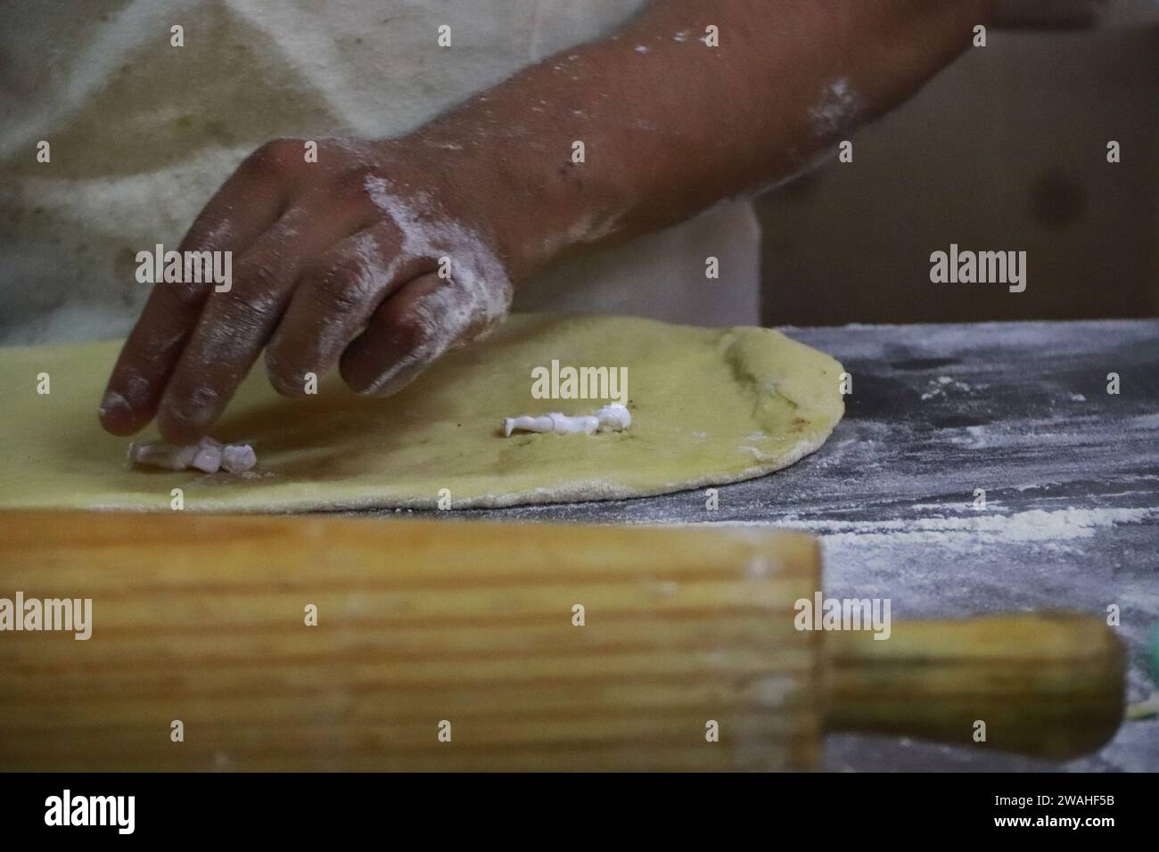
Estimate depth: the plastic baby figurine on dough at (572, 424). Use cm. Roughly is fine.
Looks like 53 cm.
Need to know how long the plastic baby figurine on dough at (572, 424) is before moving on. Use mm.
I make the plastic baby figurine on dough at (572, 424) about 38 mm.
